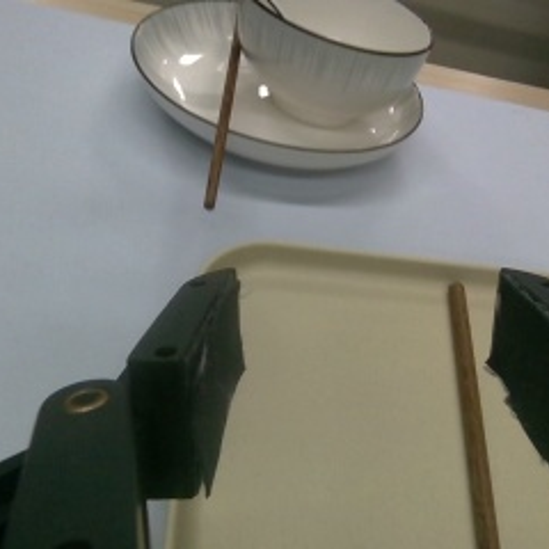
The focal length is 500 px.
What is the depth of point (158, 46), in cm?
30.7
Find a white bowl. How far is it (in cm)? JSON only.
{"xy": [337, 51], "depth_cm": 25.0}
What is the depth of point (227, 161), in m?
0.279
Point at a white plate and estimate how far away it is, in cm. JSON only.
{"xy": [181, 37], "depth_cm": 32.9}
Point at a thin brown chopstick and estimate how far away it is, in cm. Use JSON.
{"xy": [470, 410], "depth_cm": 20.2}
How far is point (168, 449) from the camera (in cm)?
7.3
